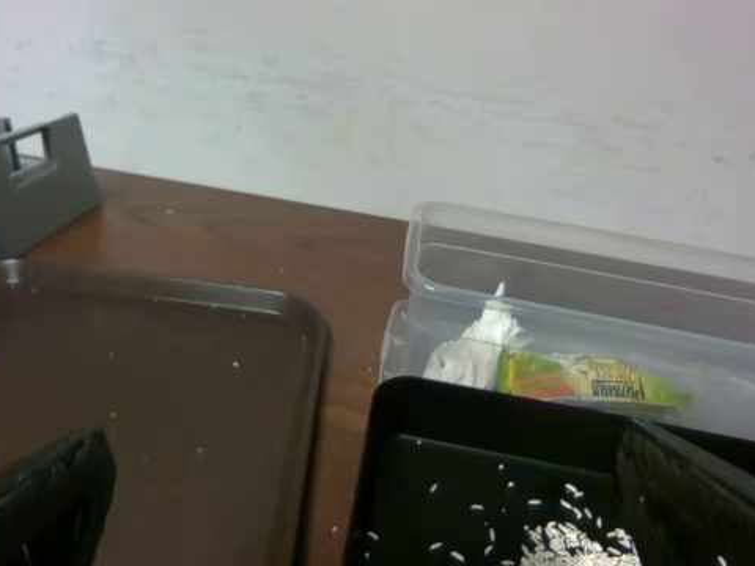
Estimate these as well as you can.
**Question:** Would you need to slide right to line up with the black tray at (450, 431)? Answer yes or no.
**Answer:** Yes.

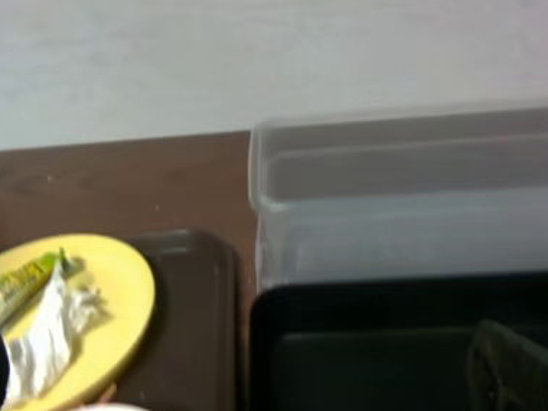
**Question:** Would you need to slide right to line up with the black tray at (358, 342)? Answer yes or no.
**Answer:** Yes.

